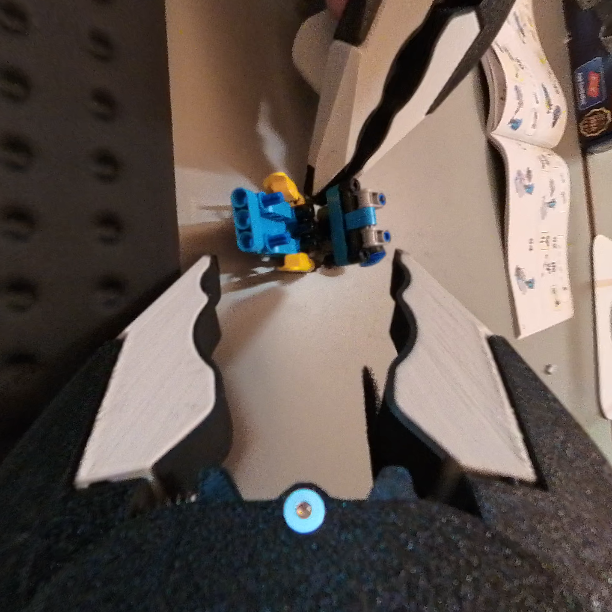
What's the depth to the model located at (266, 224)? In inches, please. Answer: ~5.5 inches
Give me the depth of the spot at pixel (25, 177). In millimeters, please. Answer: ~104 millimeters
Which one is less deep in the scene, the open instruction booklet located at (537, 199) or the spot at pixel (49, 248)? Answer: the spot at pixel (49, 248)
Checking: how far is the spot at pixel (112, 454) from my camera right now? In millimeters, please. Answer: ~65 millimeters
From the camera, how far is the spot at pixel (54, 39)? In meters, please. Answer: ~0.109 meters
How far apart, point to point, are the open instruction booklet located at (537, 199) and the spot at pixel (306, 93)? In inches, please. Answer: ~10.1 inches
